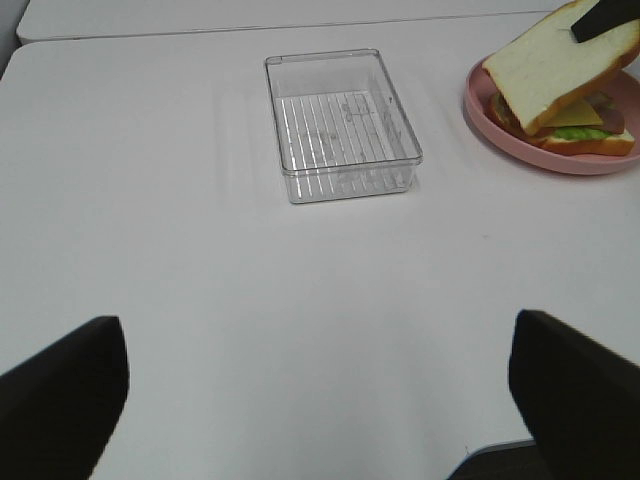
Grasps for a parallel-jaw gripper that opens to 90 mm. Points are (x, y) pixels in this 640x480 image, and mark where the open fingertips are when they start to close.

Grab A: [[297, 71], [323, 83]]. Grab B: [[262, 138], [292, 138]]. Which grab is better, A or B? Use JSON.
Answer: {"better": "B", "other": "slips"}

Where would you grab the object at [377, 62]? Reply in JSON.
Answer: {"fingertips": [[371, 117], [419, 133]]}

